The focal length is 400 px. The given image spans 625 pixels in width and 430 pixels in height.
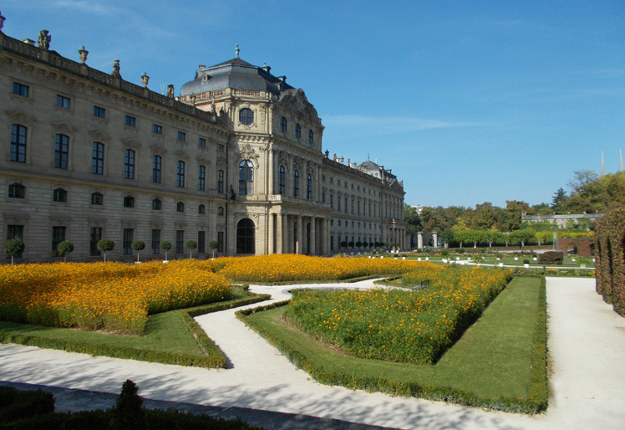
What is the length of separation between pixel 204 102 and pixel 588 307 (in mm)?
42754

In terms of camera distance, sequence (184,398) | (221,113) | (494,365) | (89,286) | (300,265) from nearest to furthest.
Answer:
(184,398)
(494,365)
(89,286)
(300,265)
(221,113)

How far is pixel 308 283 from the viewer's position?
2403 centimetres

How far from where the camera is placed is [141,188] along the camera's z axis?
35.6 metres

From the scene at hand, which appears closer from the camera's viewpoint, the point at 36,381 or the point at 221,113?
the point at 36,381

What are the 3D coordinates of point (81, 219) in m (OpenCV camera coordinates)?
(-17.69, 0.35, 30.70)

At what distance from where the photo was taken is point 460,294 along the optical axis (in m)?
14.6

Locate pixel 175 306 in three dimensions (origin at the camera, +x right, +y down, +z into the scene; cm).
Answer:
(-519, 348, 1523)

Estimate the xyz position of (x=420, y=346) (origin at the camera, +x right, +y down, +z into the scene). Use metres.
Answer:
(2.49, 3.02, 9.21)

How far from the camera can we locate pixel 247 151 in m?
48.0

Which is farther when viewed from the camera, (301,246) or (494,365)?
(301,246)

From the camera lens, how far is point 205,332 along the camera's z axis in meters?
12.0

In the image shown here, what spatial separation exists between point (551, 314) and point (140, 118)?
3466 centimetres

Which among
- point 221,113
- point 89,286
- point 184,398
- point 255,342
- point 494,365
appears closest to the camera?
point 184,398

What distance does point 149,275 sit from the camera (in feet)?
61.6

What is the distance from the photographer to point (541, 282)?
25.8 meters

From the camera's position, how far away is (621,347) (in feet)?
36.8

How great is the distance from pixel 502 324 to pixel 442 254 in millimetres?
43101

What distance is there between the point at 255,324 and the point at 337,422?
21.7 ft

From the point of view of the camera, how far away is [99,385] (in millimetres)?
7742

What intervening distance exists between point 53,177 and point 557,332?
104ft

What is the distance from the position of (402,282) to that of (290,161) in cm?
3201
